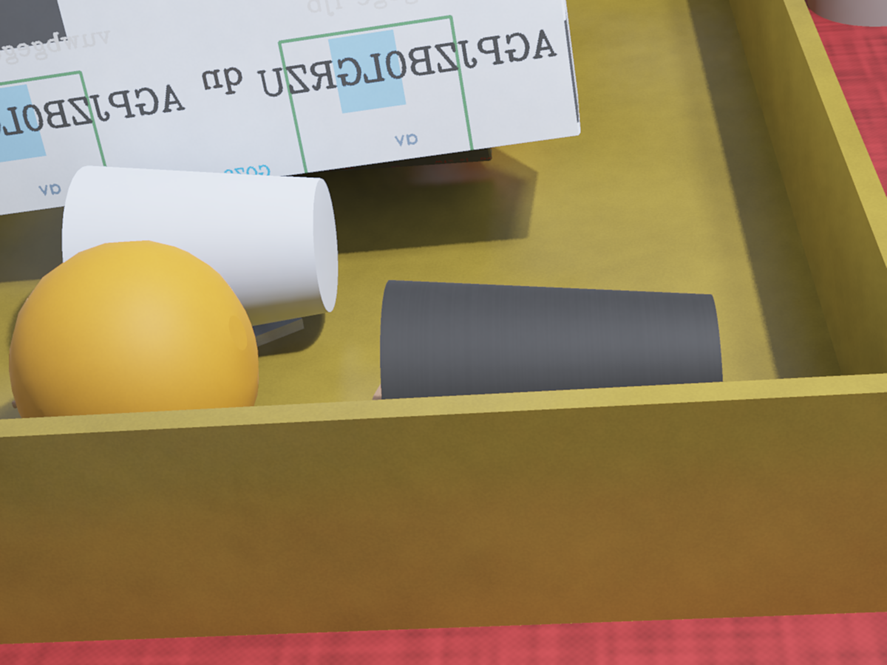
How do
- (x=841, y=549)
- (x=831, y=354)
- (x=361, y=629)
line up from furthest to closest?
(x=831, y=354)
(x=361, y=629)
(x=841, y=549)

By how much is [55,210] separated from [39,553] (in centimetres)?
27.0

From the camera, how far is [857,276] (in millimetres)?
447

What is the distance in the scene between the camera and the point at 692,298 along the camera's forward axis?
42.2 centimetres

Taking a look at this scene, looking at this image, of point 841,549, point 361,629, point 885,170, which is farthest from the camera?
point 885,170

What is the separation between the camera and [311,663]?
1.325 feet

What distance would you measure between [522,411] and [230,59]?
0.220 meters

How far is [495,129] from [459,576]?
0.192 meters

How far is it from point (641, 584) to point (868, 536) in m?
0.061

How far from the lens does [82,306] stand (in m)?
0.426

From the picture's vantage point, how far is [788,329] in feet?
1.667

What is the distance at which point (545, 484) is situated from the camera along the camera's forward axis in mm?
379

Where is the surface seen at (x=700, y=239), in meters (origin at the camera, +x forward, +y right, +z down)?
(0.564, 0.099, -0.036)

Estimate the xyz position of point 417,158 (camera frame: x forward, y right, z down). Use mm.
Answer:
(620, -11, -74)

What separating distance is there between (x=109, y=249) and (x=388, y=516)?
128 millimetres

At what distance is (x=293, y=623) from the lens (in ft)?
1.351

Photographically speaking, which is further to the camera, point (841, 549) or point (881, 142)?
point (881, 142)

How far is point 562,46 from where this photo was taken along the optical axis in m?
0.515

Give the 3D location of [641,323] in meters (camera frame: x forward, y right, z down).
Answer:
(0.412, 0.056, -0.003)

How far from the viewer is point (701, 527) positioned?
0.384 m

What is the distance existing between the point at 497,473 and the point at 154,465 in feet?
0.294

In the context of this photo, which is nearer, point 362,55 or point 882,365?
point 882,365

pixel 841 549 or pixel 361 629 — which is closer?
pixel 841 549
